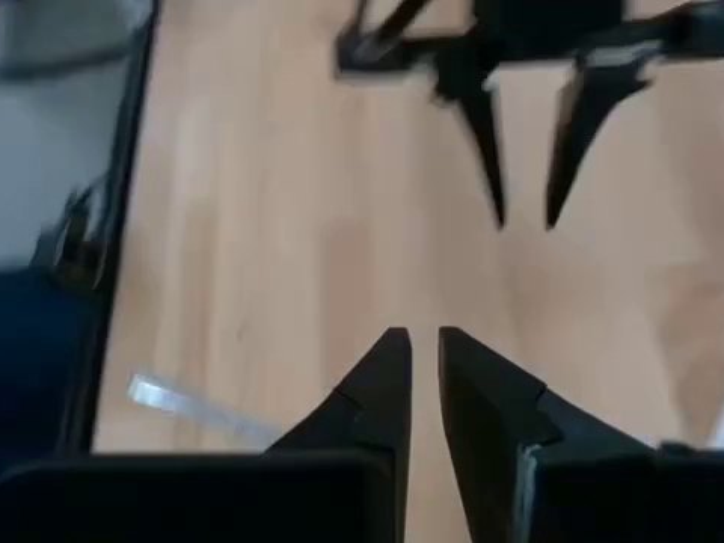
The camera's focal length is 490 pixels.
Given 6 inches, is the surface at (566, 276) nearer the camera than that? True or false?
False.
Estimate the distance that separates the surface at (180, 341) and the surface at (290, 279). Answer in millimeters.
~102 millimeters.
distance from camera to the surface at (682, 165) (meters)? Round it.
~0.36 meters.
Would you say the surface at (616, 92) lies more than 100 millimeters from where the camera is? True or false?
True.
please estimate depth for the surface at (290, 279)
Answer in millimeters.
~401 millimeters.
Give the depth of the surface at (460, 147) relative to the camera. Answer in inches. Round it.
~16 inches.
